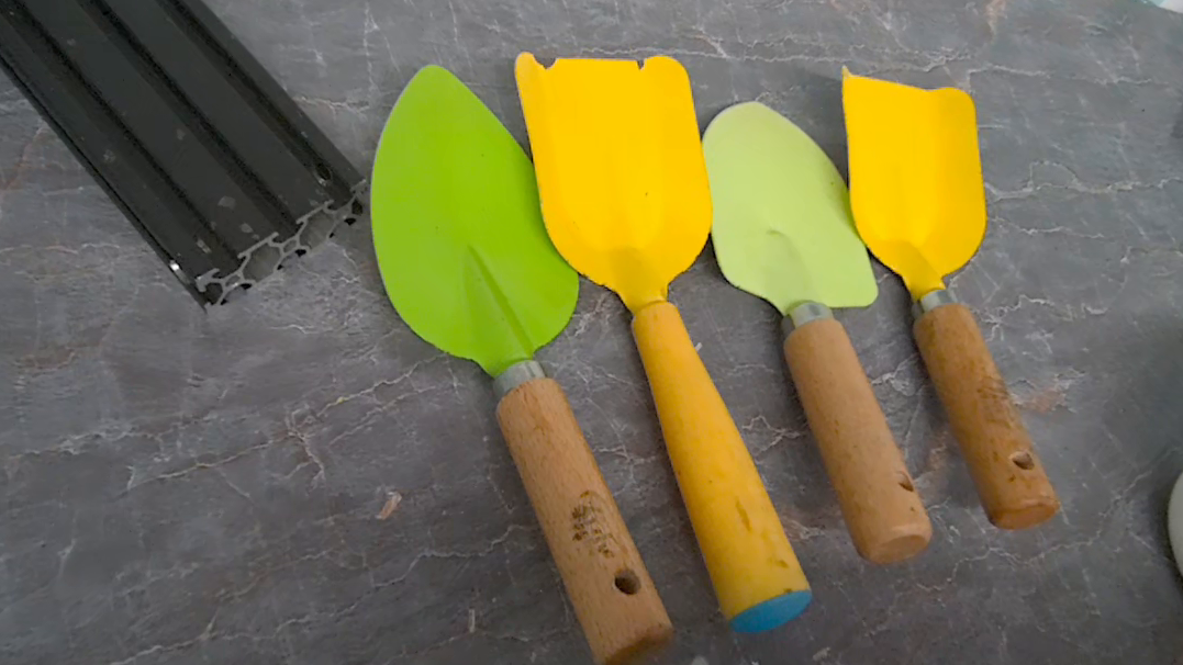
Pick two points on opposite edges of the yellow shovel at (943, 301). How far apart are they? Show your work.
True size: about 17.9 cm
Endpoints: (897, 85), (990, 520)
Size in the image = sqrt((990 - 897)^2 + (520 - 85)^2) = 445 px
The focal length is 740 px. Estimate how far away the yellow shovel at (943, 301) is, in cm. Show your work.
Distance from the camera = focal length * true size / size in the image = 740 * 17.9 / 445 = 29.8 cm
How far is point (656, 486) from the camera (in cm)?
24.2
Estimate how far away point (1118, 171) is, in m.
0.387
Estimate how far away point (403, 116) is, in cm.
25.1
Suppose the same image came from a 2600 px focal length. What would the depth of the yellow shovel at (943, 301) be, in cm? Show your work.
Distance from the camera = focal length * true size / size in the image = 2600 * 17.9 / 445 = 104.6 cm
